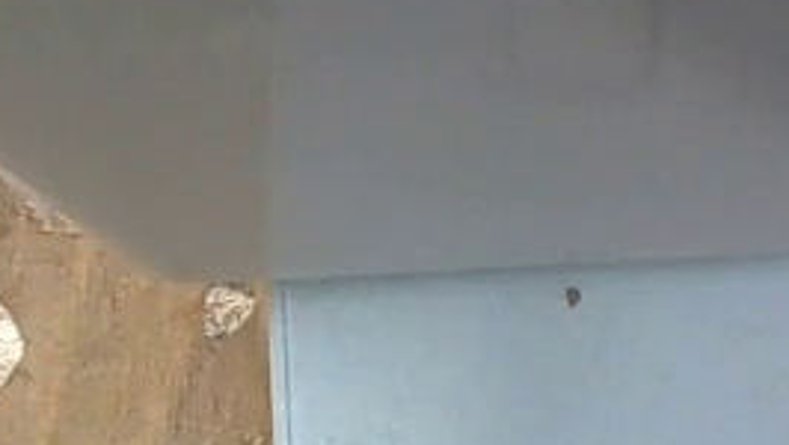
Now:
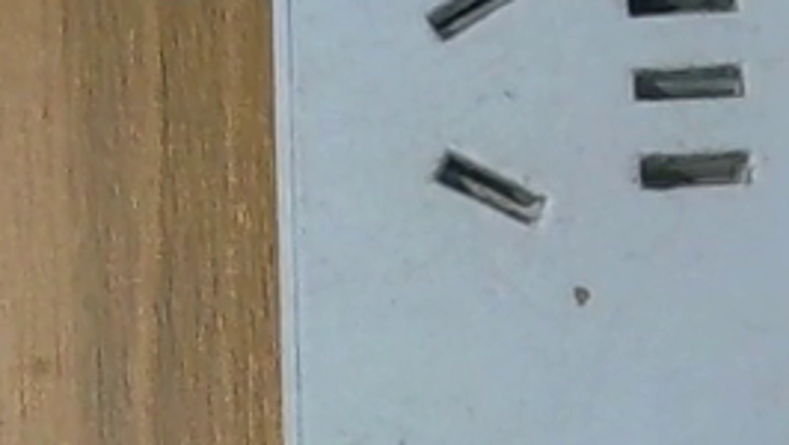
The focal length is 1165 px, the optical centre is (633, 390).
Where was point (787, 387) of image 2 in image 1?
moved
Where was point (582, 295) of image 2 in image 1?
moved
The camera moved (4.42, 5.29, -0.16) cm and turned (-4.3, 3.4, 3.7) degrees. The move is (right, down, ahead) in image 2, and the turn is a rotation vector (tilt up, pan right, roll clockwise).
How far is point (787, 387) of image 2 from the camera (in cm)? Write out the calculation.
Same point in image 1: it moved, so can't triangulate
Depth by eye ≈ 8.0 cm
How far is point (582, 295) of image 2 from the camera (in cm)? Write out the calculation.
Same point in image 1: it moved, so can't triangulate
Depth by eye ≈ 8.1 cm
